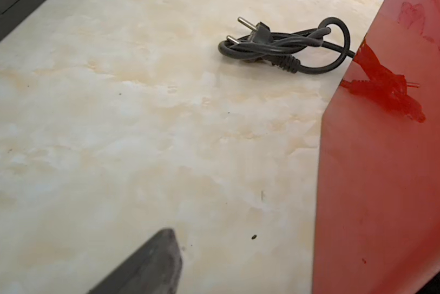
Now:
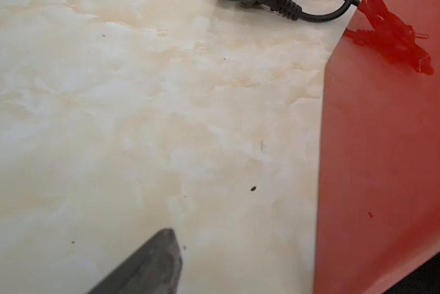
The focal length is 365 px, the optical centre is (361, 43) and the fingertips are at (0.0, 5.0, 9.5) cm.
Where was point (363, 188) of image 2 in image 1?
[356, 234]
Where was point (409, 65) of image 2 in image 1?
[402, 112]
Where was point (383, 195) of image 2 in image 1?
[376, 241]
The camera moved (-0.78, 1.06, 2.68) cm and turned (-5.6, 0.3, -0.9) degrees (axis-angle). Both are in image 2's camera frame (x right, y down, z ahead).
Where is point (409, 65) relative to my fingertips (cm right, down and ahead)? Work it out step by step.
In image 1: (402, 112)
Lens distortion: small, but non-square pixels can throw off triangulation
Depth ≈ 17.1 cm
Right of the camera = (x - centre x) * depth / focal length = (409 - 361) * 17.1 / 365 = 2.2 cm
Down from the camera = (y - centre y) * depth / focal length = (65 - 43) * 17.1 / 365 = 1.0 cm
Offset = (right, down, depth) - fingertips = (2.2, 1.0, 17.1) - (0.0, 5.0, 9.5) = (2.2, -4.0, 7.6) cm
Would closing now pinch that exact spot? no
